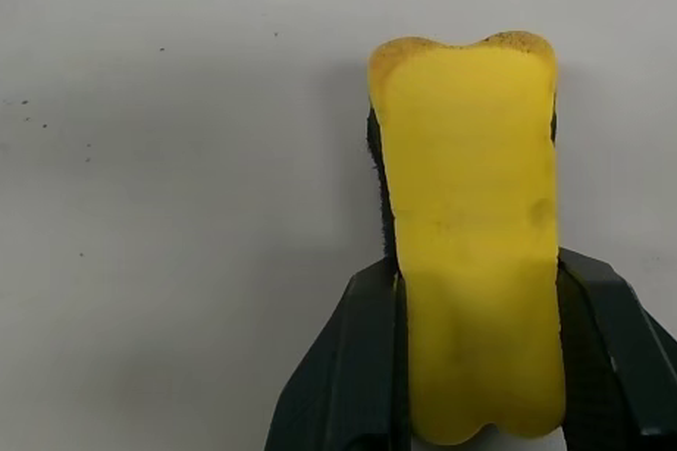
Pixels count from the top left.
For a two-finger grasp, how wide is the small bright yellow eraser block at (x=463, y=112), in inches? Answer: 1.0 in
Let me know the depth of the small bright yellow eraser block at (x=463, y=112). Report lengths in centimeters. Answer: 9.0 cm
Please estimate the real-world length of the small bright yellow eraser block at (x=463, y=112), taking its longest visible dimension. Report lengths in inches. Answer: 2.3 in
